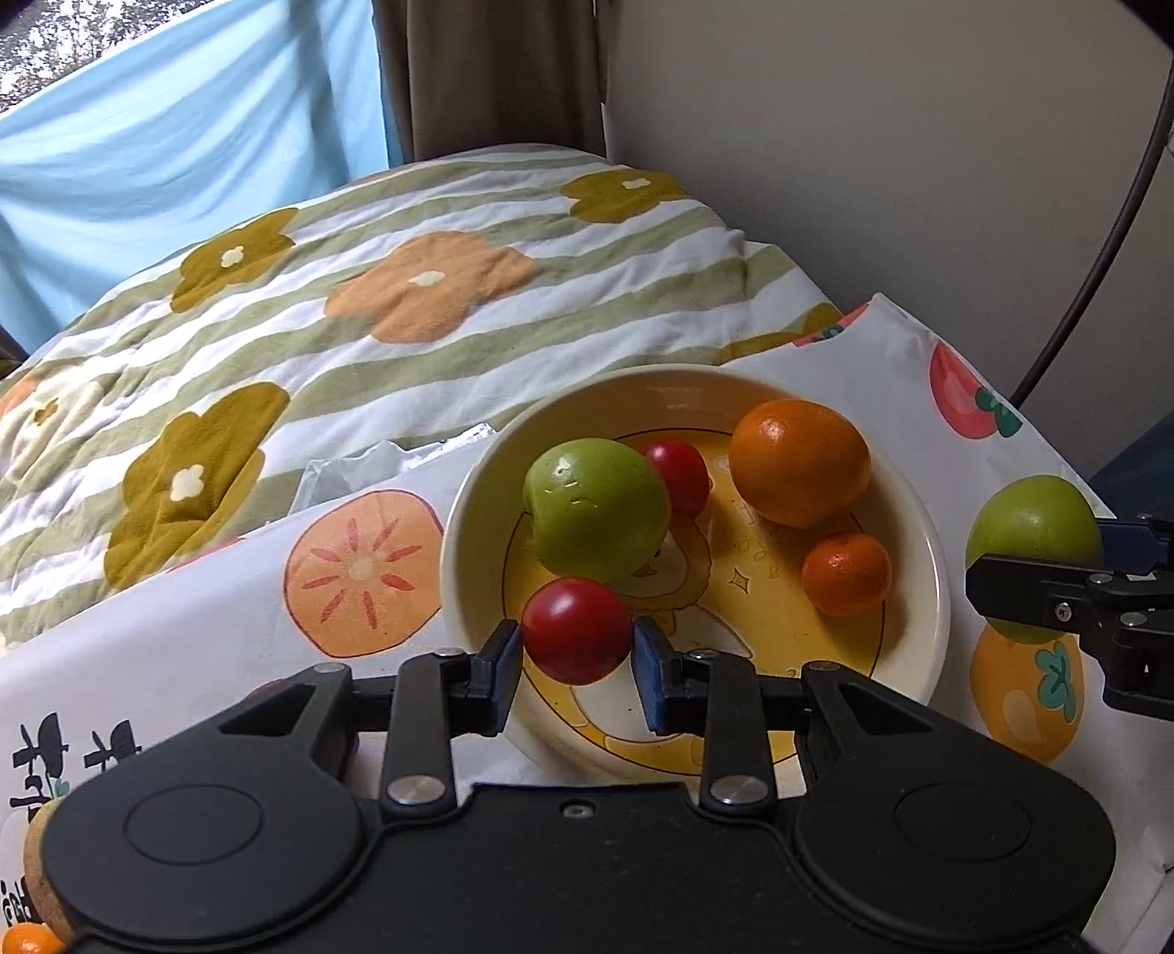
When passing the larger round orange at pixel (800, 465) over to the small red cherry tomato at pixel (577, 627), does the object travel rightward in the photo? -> no
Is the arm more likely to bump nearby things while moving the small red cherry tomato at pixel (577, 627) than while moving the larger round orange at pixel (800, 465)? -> no
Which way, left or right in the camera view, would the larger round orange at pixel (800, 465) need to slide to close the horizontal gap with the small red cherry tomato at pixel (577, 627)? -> left
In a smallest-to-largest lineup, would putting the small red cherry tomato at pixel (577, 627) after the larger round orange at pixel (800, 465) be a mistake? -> yes
